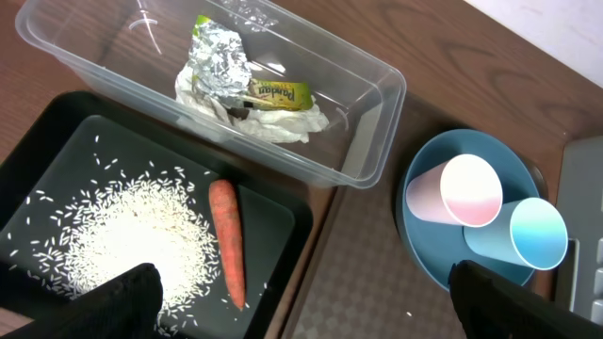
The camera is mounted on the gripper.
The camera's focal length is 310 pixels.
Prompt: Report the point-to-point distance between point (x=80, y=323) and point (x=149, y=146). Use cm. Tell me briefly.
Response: Close to 29.0 cm.

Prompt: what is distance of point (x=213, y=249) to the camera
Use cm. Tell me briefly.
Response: About 32.1 cm.

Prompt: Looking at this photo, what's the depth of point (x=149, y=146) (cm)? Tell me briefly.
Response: Maybe 32.4 cm.

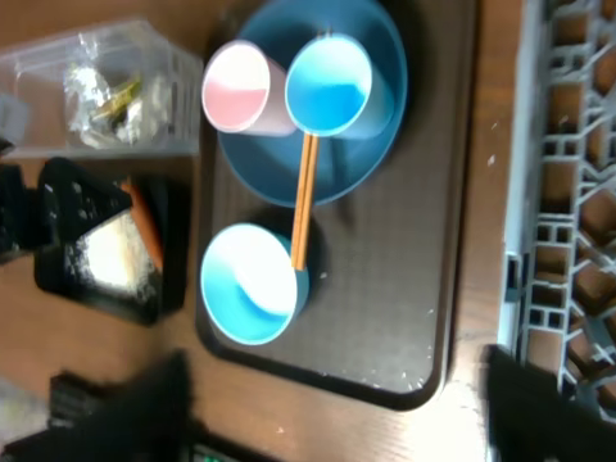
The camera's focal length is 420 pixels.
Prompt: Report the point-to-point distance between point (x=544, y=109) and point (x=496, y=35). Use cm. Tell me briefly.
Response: Close to 8.3 cm.

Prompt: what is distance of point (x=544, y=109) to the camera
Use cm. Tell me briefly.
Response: About 30.4 cm.

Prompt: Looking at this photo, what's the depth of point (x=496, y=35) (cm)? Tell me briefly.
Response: Maybe 33.9 cm.

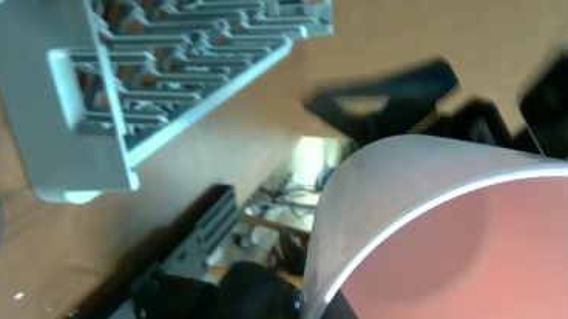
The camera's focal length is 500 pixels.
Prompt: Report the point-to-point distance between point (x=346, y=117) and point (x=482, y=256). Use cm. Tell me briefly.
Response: Close to 13.7 cm.

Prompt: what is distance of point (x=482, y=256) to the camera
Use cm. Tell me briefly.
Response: About 12.5 cm.

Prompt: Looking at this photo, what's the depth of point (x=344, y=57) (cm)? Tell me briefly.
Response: Maybe 89.0 cm.

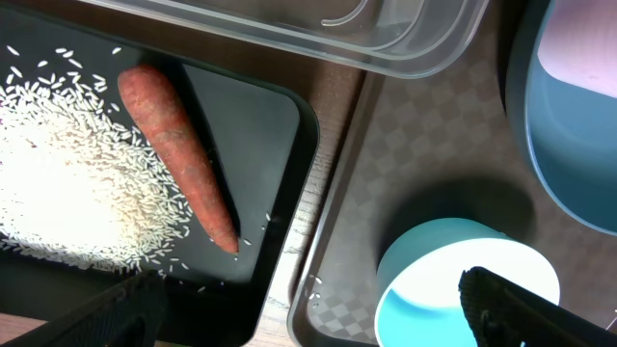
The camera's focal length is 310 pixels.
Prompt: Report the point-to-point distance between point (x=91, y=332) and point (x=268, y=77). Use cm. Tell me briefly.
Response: Close to 15.4 cm.

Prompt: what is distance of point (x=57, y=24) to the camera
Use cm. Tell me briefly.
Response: About 17.1 cm.

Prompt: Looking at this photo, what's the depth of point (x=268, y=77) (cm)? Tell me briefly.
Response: Maybe 18.8 cm.

